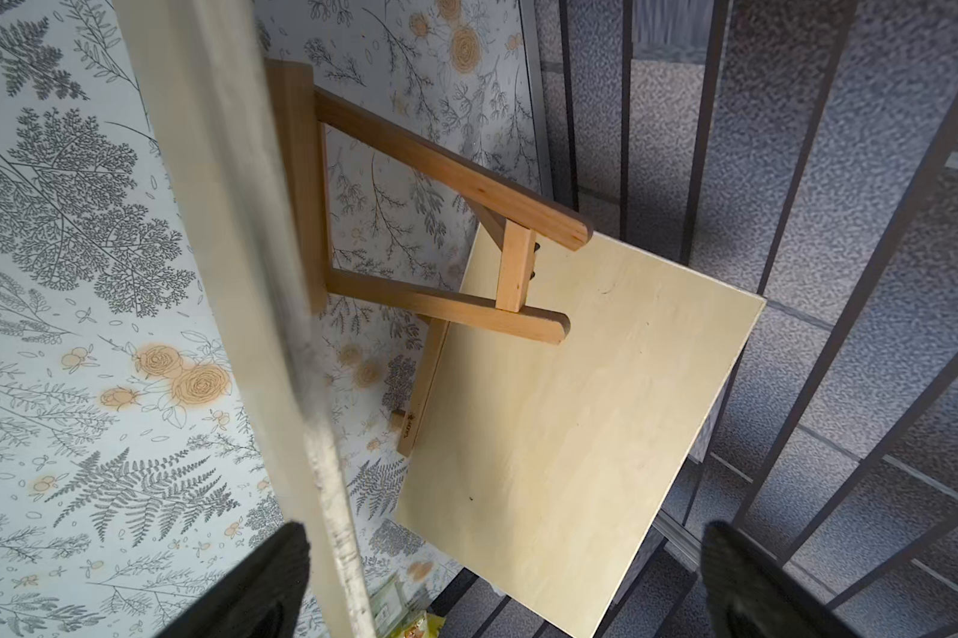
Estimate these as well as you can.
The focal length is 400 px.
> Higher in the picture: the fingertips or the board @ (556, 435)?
The board @ (556, 435)
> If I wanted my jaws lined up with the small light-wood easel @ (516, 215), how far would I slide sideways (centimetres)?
Right: 1cm
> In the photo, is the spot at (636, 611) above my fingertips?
No
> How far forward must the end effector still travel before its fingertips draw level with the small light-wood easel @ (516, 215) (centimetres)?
Approx. 20cm
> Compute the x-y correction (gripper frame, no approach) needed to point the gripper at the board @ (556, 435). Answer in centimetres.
Right: 6cm; down: 25cm
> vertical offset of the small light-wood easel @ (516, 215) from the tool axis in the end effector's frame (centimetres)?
Up: 2cm
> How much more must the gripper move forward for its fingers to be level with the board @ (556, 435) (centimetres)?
Approx. 29cm
